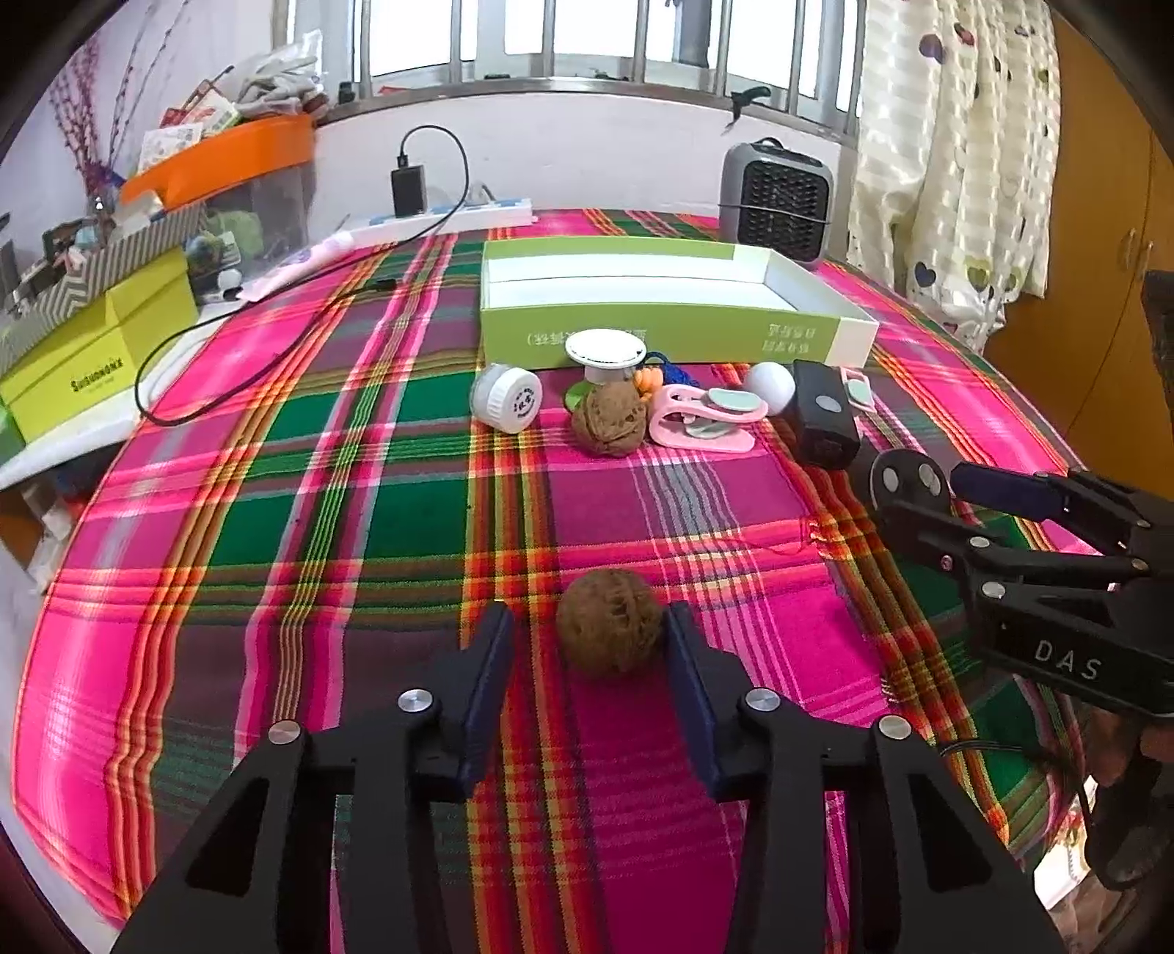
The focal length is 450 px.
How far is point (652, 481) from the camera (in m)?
0.17
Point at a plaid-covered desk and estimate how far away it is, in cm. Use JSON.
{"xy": [309, 470], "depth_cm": 17.1}
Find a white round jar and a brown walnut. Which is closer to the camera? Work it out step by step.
White round jar: pixel (506, 396), depth: about 17.1 cm
Brown walnut: pixel (610, 624), depth: about 10.7 cm
Compare the depths: 10.7 < 17.1
Answer: brown walnut
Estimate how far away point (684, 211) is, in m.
0.63
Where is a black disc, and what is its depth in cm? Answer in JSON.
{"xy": [908, 480], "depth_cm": 15.1}
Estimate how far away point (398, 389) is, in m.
0.21
